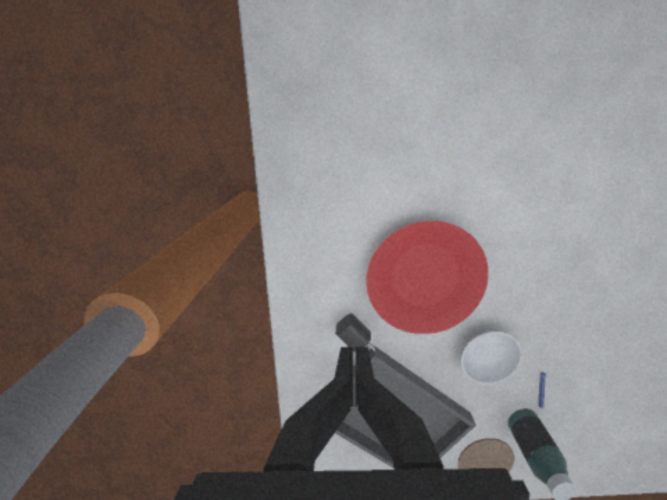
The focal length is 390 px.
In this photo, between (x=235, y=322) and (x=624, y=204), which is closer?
(x=624, y=204)

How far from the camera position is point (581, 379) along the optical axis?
0.536 meters

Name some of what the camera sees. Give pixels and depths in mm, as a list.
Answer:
- coaster (487, 454): 580 mm
- bottle (541, 453): 483 mm
- bowl (491, 357): 523 mm
- tray (431, 413): 558 mm
- charger (353, 332): 486 mm
- plate (427, 277): 487 mm

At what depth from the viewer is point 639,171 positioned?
17.24 inches

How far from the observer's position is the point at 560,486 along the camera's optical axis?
0.449 m

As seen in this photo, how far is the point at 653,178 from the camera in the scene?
0.440 m

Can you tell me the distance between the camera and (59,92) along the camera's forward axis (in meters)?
1.071

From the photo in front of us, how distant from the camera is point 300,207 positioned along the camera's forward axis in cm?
46.7

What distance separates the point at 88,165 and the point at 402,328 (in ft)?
3.438

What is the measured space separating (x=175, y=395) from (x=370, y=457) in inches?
39.44

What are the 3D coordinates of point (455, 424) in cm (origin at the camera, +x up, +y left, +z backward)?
(-26.1, -18.3, -56.4)

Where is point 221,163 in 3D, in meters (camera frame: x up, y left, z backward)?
(0.243, 0.309, -1.115)

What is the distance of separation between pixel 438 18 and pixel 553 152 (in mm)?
200

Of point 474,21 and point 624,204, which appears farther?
point 624,204

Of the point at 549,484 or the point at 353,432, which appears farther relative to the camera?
the point at 353,432

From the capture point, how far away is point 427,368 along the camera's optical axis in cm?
53.7

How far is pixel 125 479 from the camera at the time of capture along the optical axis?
1.509 m

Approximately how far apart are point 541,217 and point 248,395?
119.6cm
